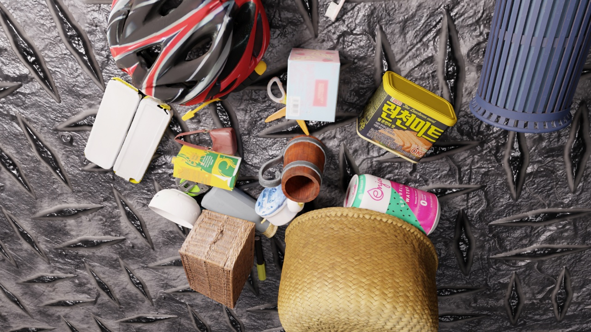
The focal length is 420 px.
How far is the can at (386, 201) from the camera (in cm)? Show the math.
Opposite edges: (348, 186), (439, 217)
Real size across the line of sight: about 18.3 cm
Size in pixels = sqrt((439 - 348)^2 + (217 - 186)^2) = 96 px
Distance from the camera = focal length * real size / size in pixels = 420 * 18.3 / 96 = 80.1 cm
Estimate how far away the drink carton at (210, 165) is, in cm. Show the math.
Opposite edges: (172, 159), (237, 174)
Real size across the line of sight: about 13.0 cm
Size in pixels = sqrt((237 - 172)^2 + (174 - 159)^2) = 67 px
Distance from the camera = focal length * real size / size in pixels = 420 * 13.0 / 67 = 81.5 cm
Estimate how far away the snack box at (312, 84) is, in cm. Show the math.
Opposite edges: (312, 49), (312, 120)
Real size across the line of sight: about 11.3 cm
Size in pixels = 120 - 49 = 71 px
Distance from the camera = focal length * real size / size in pixels = 420 * 11.3 / 71 = 66.8 cm
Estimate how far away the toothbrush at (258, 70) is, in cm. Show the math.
Opposite edges: (185, 120), (266, 64)
Real size across the line of sight: about 17.2 cm
Size in pixels = sqrt((266 - 185)^2 + (120 - 64)^2) = 98 px
Distance from the camera = focal length * real size / size in pixels = 420 * 17.2 / 98 = 73.7 cm
